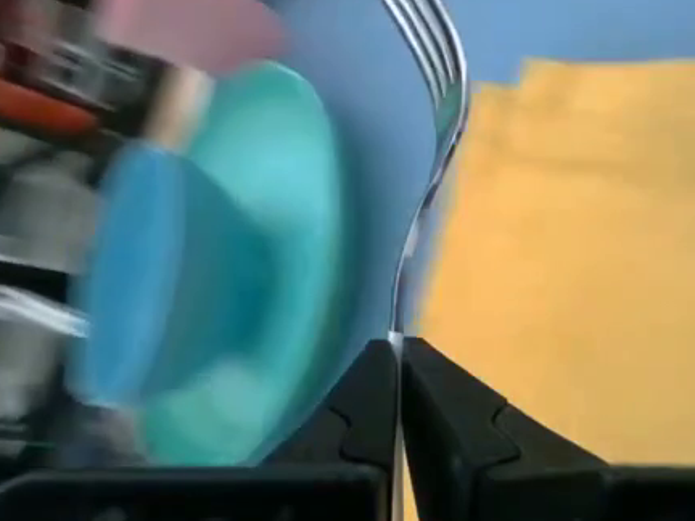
direct distance point (x=357, y=333)–point (x=155, y=90) (mm): 448
point (x=171, y=401) depth (mm): 339
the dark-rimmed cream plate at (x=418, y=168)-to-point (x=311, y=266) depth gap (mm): no dark-rimmed cream plate visible
distance between point (x=349, y=396) and the napkin at (x=629, y=233) (mm): 118
